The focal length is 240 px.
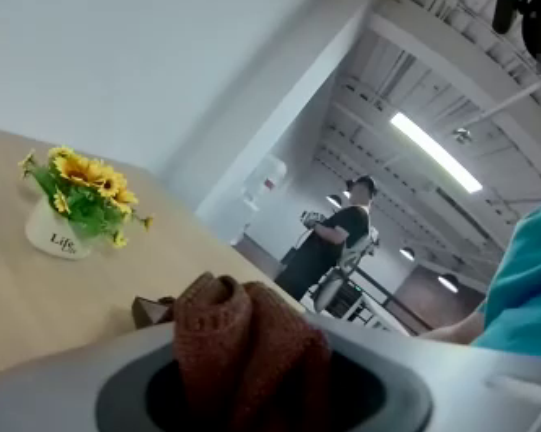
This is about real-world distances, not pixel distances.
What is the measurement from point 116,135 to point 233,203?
4.383ft

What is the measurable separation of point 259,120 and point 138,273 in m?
1.145

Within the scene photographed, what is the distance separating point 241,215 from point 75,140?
5.068ft

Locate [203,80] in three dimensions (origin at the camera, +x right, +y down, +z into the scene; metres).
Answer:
(-0.308, -0.640, 1.024)

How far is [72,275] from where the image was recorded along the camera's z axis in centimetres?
32.6

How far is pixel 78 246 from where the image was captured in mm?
344

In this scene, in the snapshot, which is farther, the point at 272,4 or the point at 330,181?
the point at 330,181

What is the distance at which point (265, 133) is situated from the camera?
153.7cm

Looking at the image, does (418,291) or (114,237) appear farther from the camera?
(418,291)

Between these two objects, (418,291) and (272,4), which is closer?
(272,4)

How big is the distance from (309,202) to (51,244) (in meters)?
5.073

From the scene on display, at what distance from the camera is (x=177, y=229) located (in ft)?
2.700

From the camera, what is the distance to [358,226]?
1.765m

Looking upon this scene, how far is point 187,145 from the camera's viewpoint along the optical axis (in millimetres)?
1319

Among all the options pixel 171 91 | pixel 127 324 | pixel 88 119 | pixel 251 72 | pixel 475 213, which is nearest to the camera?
pixel 127 324

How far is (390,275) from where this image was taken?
5.034 meters

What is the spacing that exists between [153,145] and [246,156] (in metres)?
0.615

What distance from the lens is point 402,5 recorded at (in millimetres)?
1451

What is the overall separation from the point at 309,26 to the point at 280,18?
0.299m

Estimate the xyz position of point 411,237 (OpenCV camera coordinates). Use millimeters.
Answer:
(3021, 500, 4942)

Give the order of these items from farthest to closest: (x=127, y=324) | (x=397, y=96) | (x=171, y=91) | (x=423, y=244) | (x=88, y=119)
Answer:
(x=423, y=244)
(x=397, y=96)
(x=171, y=91)
(x=88, y=119)
(x=127, y=324)

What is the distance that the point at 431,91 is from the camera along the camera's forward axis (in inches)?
89.30

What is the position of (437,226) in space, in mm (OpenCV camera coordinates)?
(3456, 264, 4625)
